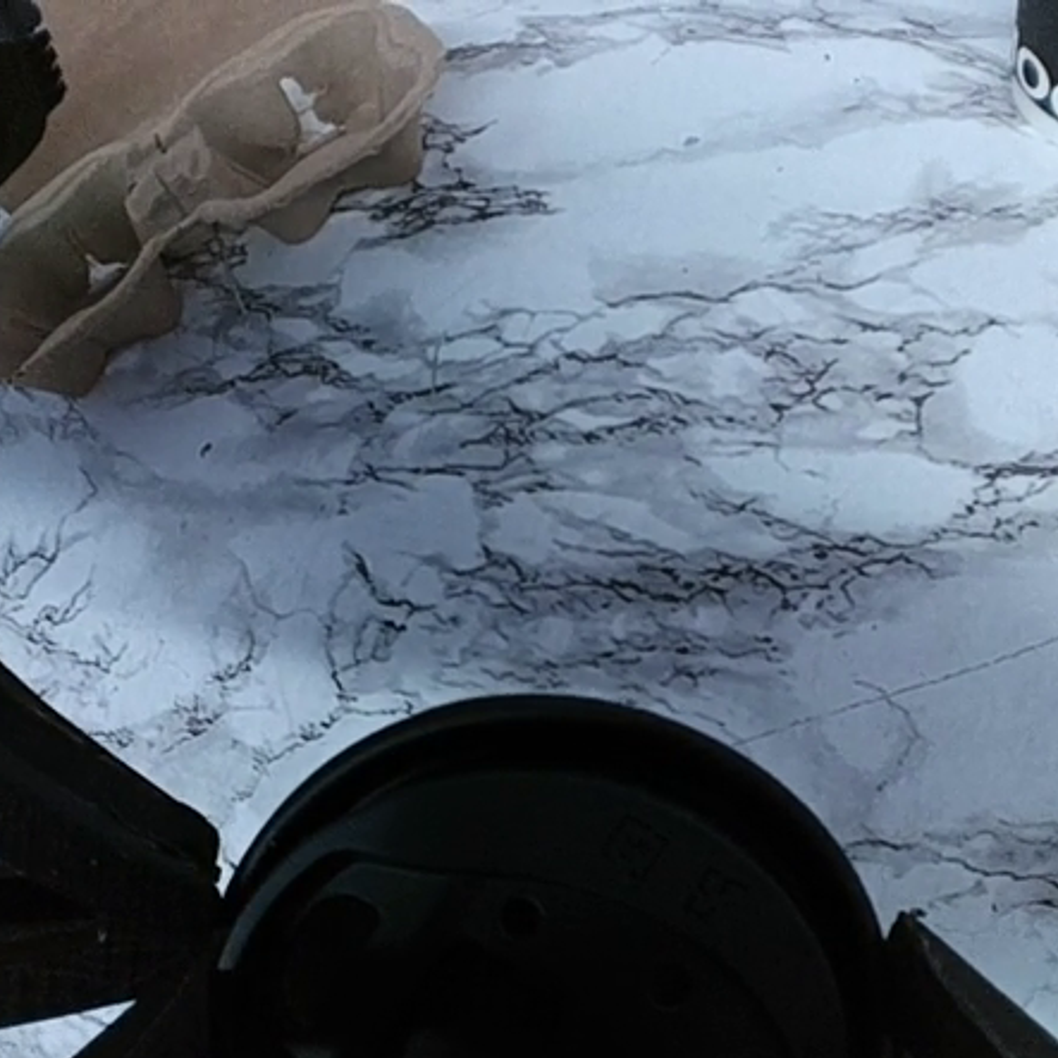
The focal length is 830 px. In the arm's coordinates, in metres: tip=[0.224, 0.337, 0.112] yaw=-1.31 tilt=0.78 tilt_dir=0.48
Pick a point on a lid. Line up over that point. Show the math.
Lid: pixel (552, 956)
Spot straight below the gripper: (564, 983)
Gap right in the picture ~ 0.003 m
Gap up in the picture ~ 0.007 m
Picture right, in the arm's axes = (cos(yaw), sin(yaw)) = (cos(-1.31), sin(-1.31)) = (0.258, -0.966)
Picture up, in the arm's axes = (-sin(yaw), cos(yaw)) = (0.966, 0.258)
Move = gap right * picture right + gap up * picture up = 0.003 * (0.258, -0.966) + 0.007 * (0.966, 0.258) = (0.008, -0.001) m
Target = tip + move = (0.224, 0.337) + (0.008, -0.001) = (0.232, 0.336) m
Distance to move = sqrt(0.008**2 + (-0.001)**2) = 0.008 m
Lined up already (within 0.02 m)? 0.008 < 0.02, so yes
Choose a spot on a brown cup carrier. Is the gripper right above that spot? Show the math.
Brown cup carrier: pixel (194, 192)
Spot straight below the gripper: (564, 983)
Gap right in the picture ~ -0.143 m
Gap up in the picture ~ 0.223 m
Picture right, in the arm's axes = (cos(yaw), sin(yaw)) = (cos(-1.31), sin(-1.31)) = (0.258, -0.966)
Picture up, in the arm's axes = (-sin(yaw), cos(yaw)) = (0.966, 0.258)
Move = gap right * picture right + gap up * picture up = -0.143 * (0.258, -0.966) + 0.223 * (0.966, 0.258) = (0.179, 0.196) m
Target = tip + move = (0.224, 0.337) + (0.179, 0.196) = (0.403, 0.533) m
Distance to move = sqrt(0.179**2 + 0.196**2) = 0.265 m
Lined up (within 0.02 m)? 0.265 >= 0.02, so no
